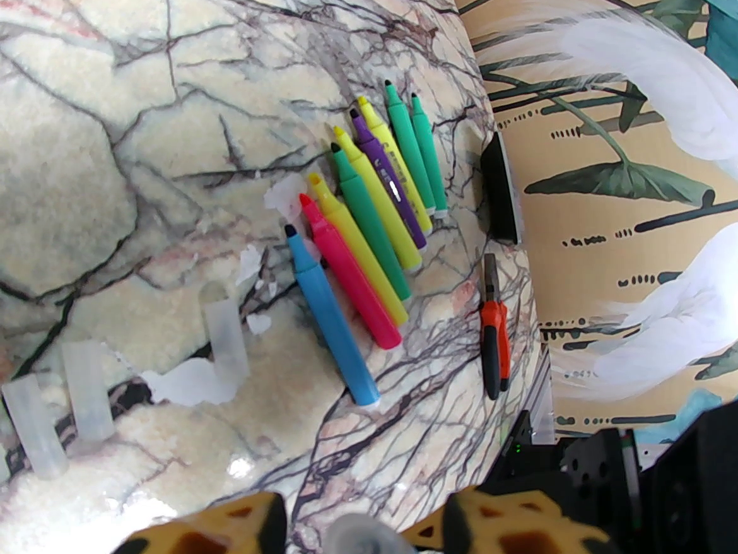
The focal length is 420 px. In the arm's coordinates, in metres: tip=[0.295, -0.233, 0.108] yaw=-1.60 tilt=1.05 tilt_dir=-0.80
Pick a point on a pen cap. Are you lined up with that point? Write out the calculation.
Pen cap: pixel (82, 355)
Spot straight below the gripper: (156, 442)
Offset right in the image ≈ -0.034 m
Offset up in the image ≈ 0.034 m
Image right, in the arm's axes = (cos(yaw), sin(yaw)) = (cos(-1.60), sin(-1.60)) = (-0.029, -1.000)
Image up, in the arm's axes = (-sin(yaw), cos(yaw)) = (1.000, -0.029)
Move = offset right × image right + offset up × image up = -0.034 × (-0.029, -1.000) + 0.034 × (1.000, -0.029) = (0.035, 0.033) m
New position = tip + move = (0.295, -0.233) + (0.035, 0.033) = (0.330, -0.200) m
Distance to move = √(0.035² + 0.033²) = 0.048 m
Lined up (within 0.02 m)? 0.048 ≥ 0.02, so no
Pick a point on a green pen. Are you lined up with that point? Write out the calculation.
Green pen: pixel (357, 198)
Spot straight below the gripper: (156, 442)
Offset right in the image ≈ 0.119 m
Offset up in the image ≈ 0.145 m
Image right, in the arm's axes = (cos(yaw), sin(yaw)) = (cos(-1.60), sin(-1.60)) = (-0.029, -1.000)
Image up, in the arm's axes = (-sin(yaw), cos(yaw)) = (1.000, -0.029)
Move = offset right × image right + offset up × image up = 0.119 × (-0.029, -1.000) + 0.145 × (1.000, -0.029) = (0.142, -0.123) m
New position = tip + move = (0.295, -0.233) + (0.142, -0.123) = (0.437, -0.356) m
Distance to move = √(0.142² + (-0.123)²) = 0.188 m
Lined up (within 0.02 m)? 0.188 ≥ 0.02, so no
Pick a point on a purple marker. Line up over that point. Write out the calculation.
Purple marker: pixel (371, 147)
Spot straight below the gripper: (156, 442)
Offset right in the image ≈ 0.133 m
Offset up in the image ≈ 0.190 m
Image right, in the arm's axes = (cos(yaw), sin(yaw)) = (cos(-1.60), sin(-1.60)) = (-0.029, -1.000)
Image up, in the arm's axes = (-sin(yaw), cos(yaw)) = (1.000, -0.029)
Move = offset right × image right + offset up × image up = 0.133 × (-0.029, -1.000) + 0.190 × (1.000, -0.029) = (0.186, -0.139) m
New position = tip + move = (0.295, -0.233) + (0.186, -0.139) = (0.481, -0.372) m
Distance to move = √(0.186² + (-0.139)²) = 0.232 m
Lined up before the move (within 0.02 m)? 0.232 ≥ 0.02, so no
